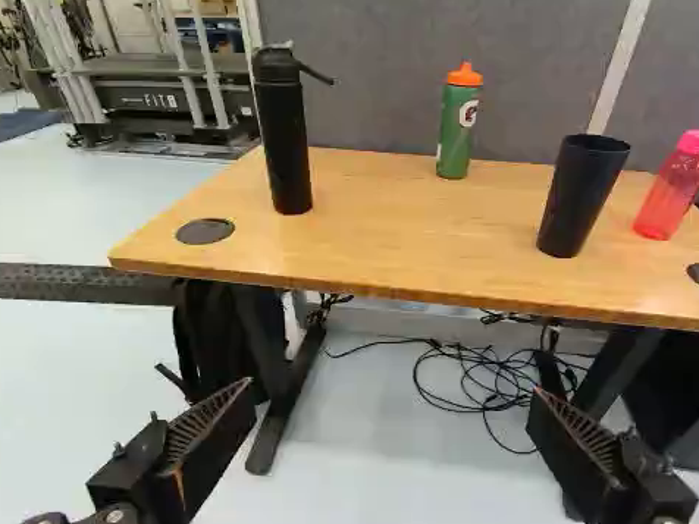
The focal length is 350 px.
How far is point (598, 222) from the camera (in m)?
0.660
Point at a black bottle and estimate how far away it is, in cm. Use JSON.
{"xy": [284, 137], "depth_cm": 55.5}
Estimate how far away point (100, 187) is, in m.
2.369
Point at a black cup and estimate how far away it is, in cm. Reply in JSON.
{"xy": [580, 198], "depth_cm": 49.0}
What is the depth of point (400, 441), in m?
1.078
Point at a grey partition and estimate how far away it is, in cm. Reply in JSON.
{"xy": [524, 37], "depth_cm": 77.4}
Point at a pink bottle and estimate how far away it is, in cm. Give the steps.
Pixel: (677, 190)
Edges: (659, 169), (693, 197)
Apparent span = √((693 − 659)² + (197 − 169)²) = 44 px
Actual span ≈ 7.0 cm
Depth = focal length × actual span ÷ apparent span = 350 × 7.0 ÷ 44 = 55.7 cm
